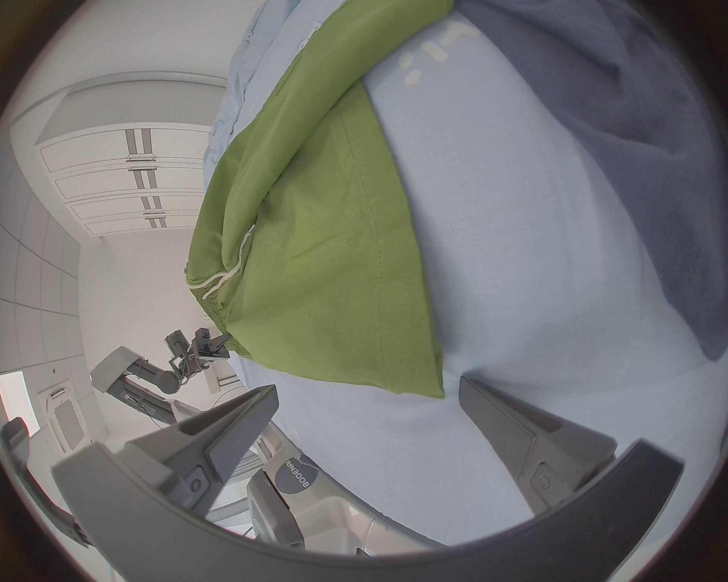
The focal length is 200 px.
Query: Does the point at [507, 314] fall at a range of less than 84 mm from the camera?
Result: yep
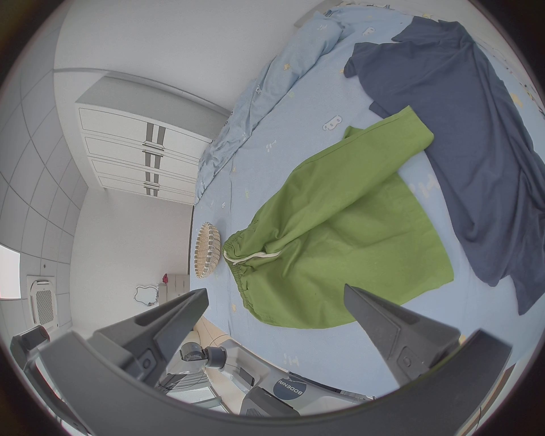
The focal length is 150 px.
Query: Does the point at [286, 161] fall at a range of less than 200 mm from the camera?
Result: nope
